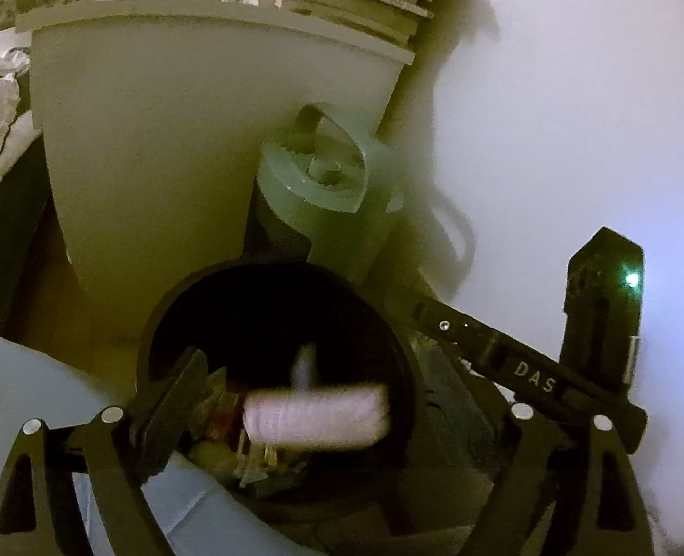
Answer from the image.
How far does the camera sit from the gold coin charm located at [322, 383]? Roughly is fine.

I can't find the gold coin charm in this picture.

Which is nearer in depth, the point at [555, 316] or the point at [148, 190]?

Pretty sure it's the point at [555, 316].

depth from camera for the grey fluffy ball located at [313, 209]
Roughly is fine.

This photo doesn't show any grey fluffy ball.

Can the camera see the round black bin right now?

Yep

In this picture, how far from the camera is the point at [375, 65]? Roughly is fine.

The camera is 42cm from the point at [375, 65].

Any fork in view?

Nope

